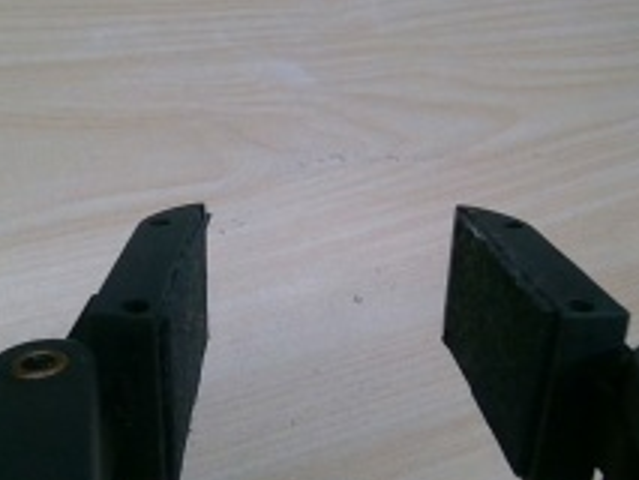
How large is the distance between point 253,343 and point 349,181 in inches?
2.82

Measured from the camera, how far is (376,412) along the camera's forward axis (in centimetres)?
17.9

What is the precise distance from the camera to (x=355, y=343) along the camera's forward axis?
7.47 inches

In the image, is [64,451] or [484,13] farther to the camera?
[484,13]

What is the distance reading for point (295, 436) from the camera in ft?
0.555

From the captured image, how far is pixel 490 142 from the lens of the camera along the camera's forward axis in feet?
0.836

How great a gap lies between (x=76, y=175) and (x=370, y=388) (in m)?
0.109

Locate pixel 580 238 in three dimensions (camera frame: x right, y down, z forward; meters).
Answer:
(0.093, 0.000, 0.238)

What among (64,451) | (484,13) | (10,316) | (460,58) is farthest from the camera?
(484,13)

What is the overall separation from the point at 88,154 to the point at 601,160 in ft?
0.641

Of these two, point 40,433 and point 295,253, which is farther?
point 295,253

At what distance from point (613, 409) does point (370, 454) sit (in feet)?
0.333

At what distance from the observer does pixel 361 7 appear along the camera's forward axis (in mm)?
283

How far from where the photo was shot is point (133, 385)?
7.9 cm

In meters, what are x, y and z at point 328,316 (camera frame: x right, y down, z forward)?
(0.002, 0.023, 0.193)

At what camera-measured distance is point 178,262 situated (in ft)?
0.302

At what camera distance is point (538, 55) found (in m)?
0.296

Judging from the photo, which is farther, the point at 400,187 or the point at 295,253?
the point at 400,187

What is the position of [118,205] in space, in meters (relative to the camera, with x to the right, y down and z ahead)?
(-0.061, -0.010, 0.196)

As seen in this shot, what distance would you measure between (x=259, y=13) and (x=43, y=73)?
9.0cm

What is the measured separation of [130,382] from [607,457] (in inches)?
2.32

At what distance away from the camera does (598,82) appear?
296 millimetres

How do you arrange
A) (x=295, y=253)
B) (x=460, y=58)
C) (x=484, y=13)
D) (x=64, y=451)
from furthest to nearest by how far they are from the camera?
(x=484, y=13), (x=460, y=58), (x=295, y=253), (x=64, y=451)
